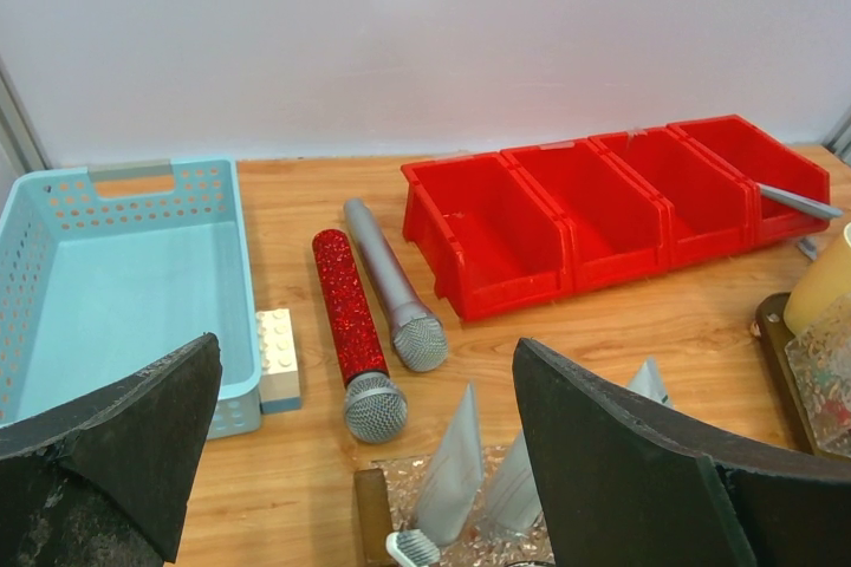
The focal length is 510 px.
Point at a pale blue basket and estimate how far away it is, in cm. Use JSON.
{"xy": [114, 278], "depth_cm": 51.8}
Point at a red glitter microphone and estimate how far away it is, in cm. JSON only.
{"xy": [375, 398], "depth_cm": 38.7}
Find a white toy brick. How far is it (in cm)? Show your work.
Pixel: (280, 377)
Endpoints: (271, 311), (281, 410)
Size in the image = √((281 − 271)² + (410 − 311)²) = 100 px
Real size ≈ 8.1 cm
Distance from the camera = focal length × real size ÷ size in the image = 510 × 8.1 ÷ 100 = 41.3 cm
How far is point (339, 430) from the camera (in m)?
0.421
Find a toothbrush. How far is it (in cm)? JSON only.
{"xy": [413, 546], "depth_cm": 22.6}
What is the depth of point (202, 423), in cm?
13.2
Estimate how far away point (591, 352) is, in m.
0.490
